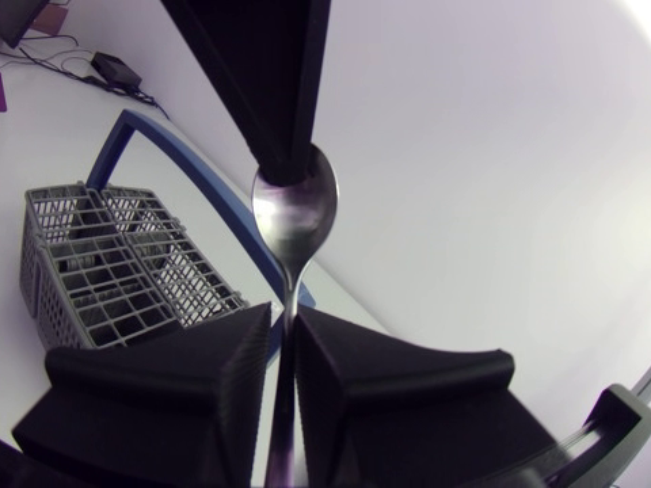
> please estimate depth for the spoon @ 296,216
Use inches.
4.0
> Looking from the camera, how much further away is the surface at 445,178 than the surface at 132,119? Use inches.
18.2
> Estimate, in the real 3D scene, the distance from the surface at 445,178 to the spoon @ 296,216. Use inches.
24.9
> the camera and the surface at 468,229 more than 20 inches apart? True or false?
true
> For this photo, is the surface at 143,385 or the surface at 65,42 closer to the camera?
surface at 143,385
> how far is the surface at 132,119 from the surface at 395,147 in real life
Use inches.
23.1
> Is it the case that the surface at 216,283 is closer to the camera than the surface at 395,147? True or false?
true
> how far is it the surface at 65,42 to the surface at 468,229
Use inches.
64.0
